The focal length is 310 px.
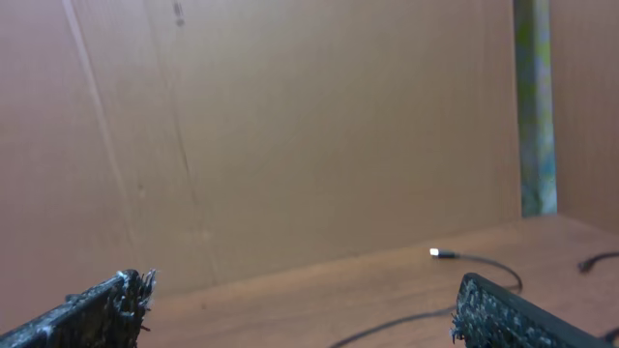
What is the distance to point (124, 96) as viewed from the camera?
1.942ft

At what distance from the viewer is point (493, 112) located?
2.072 ft

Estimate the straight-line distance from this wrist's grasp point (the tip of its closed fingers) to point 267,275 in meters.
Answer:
0.589

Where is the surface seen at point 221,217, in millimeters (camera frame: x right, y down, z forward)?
(-174, 92, 636)

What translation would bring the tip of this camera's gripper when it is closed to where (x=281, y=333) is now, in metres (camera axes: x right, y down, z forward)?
(-0.037, 0.204, 0.370)

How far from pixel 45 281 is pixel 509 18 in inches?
41.92

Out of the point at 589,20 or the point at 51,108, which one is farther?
the point at 51,108

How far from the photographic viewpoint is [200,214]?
63.3cm

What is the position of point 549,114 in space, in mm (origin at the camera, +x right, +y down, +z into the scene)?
(498, -119, 636)

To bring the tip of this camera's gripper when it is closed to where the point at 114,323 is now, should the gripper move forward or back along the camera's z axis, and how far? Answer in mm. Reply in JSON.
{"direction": "back", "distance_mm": 18}

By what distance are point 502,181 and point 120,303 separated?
0.737 m

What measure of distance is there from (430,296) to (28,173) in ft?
2.508

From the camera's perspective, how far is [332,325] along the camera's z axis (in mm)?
460

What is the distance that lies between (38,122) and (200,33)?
1.159 ft

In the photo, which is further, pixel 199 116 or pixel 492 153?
pixel 492 153

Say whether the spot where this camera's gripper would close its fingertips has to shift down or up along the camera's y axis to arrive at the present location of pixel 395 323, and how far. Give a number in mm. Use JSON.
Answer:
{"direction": "down", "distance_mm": 176}

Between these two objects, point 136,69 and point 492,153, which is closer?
point 136,69

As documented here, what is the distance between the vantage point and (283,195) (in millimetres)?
636

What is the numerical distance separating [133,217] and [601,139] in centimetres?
87.5

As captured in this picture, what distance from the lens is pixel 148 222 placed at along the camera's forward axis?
0.630 m

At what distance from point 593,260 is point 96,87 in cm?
89.6

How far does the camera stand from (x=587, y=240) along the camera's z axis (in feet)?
1.769

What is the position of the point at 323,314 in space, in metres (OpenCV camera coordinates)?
(0.026, 0.221, 0.486)

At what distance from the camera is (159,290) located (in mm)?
651

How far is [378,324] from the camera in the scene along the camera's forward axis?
440 millimetres
